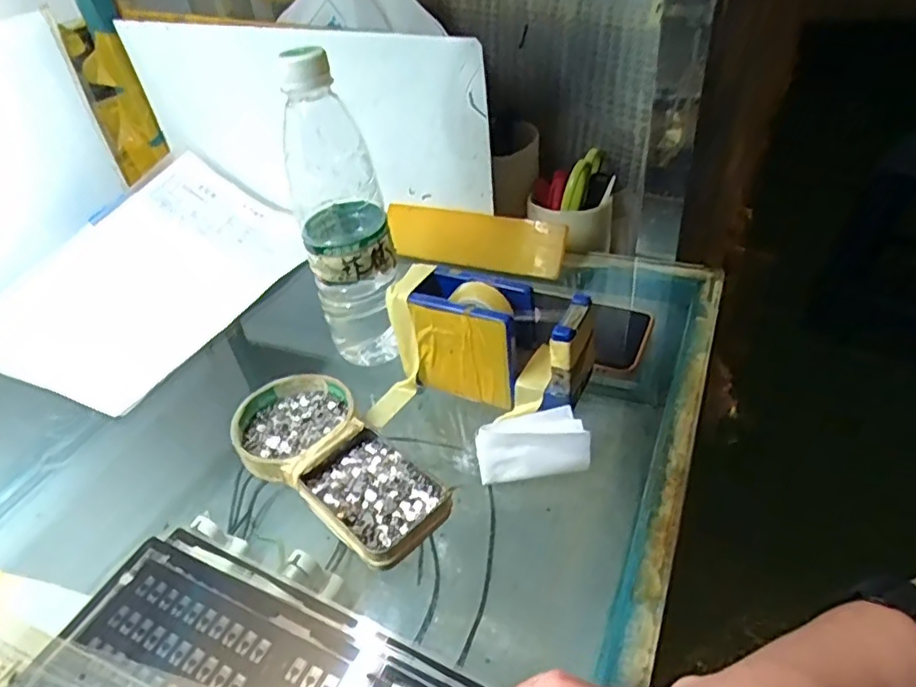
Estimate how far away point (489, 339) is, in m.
0.402
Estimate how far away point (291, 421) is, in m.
0.412
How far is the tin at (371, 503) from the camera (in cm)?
37.5
